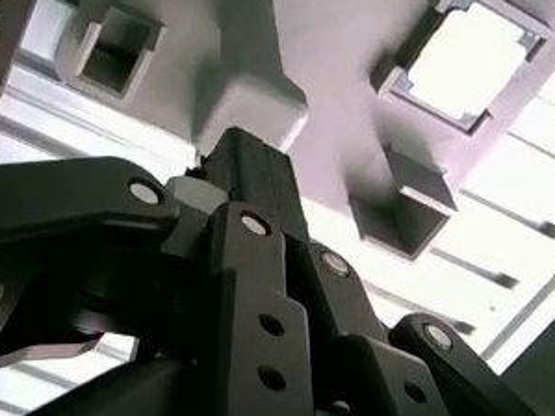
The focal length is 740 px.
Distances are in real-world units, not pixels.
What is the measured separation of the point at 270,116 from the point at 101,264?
0.425 ft

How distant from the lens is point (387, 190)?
1.335ft

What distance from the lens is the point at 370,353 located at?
3.92 inches

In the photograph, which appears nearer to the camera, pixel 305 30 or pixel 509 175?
pixel 305 30

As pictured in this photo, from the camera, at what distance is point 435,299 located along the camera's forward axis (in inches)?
17.89

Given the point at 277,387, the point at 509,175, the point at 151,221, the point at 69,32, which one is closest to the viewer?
the point at 277,387

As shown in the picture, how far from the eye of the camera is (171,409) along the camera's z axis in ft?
0.263

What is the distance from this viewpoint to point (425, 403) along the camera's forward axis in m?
0.095

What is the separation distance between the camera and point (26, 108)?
37.5cm

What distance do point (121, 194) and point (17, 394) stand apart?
0.415 metres

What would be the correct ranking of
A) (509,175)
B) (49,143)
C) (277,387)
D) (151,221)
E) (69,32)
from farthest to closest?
(509,175) > (49,143) > (69,32) > (151,221) > (277,387)

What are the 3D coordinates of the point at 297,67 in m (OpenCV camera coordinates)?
(0.009, -0.069, 0.367)

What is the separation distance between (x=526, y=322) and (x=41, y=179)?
0.416 meters

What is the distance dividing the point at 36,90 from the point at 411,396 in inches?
12.55

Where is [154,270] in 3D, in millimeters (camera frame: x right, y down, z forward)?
(-18, 9, 108)

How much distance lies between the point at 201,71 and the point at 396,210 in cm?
13.0

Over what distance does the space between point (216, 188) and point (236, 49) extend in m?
0.152

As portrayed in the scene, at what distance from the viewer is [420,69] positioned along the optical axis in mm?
355

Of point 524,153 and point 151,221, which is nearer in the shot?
point 151,221

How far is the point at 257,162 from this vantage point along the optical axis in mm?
153

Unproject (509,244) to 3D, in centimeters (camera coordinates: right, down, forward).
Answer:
(13.1, 2.1, 43.7)

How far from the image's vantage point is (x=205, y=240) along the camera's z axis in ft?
0.385

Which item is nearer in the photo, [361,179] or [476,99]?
[476,99]
